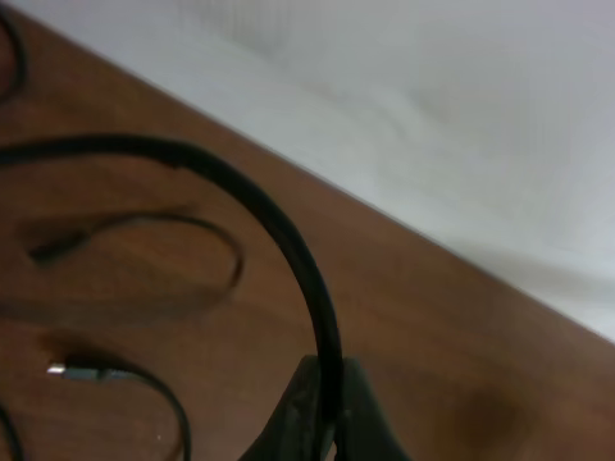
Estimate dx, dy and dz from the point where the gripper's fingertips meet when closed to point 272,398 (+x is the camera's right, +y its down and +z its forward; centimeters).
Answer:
(-3.7, 11.9, 28.3)

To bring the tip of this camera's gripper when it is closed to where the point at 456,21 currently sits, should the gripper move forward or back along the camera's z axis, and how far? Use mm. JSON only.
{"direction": "forward", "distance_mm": 138}

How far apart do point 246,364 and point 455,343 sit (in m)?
0.26

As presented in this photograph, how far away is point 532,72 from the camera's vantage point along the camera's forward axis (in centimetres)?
24.6

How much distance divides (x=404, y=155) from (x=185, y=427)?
0.29 m

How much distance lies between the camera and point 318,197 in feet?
1.45

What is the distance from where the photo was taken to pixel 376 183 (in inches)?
16.83

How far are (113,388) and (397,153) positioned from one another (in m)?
0.30

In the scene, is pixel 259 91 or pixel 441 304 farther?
pixel 441 304

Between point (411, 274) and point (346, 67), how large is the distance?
265mm

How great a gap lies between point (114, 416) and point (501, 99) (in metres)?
0.36

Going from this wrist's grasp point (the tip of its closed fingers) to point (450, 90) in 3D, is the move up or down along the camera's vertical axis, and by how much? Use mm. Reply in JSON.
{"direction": "up", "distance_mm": 132}

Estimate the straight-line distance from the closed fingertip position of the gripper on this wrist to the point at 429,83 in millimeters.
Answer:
245

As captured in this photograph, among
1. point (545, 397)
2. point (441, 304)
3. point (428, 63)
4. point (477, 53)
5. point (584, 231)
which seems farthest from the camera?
point (545, 397)

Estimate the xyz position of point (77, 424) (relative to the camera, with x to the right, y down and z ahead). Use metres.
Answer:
(-0.166, 0.141, 0.312)

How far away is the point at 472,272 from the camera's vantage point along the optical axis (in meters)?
0.52

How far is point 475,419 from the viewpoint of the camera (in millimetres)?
481

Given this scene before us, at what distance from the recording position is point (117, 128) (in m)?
0.37

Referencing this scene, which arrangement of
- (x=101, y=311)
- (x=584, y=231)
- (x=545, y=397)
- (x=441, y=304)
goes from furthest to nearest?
(x=545, y=397) → (x=441, y=304) → (x=584, y=231) → (x=101, y=311)

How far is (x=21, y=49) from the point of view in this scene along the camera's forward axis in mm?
346

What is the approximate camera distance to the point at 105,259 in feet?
1.12

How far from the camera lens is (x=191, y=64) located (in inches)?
13.69

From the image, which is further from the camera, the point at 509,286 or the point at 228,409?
the point at 509,286

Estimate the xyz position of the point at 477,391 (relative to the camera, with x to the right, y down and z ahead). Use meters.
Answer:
(0.207, 0.196, 0.490)

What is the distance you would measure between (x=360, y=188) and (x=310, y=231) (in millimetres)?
73

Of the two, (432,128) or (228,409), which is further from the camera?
(228,409)

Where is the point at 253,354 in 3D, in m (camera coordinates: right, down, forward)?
(-0.048, 0.111, 0.379)
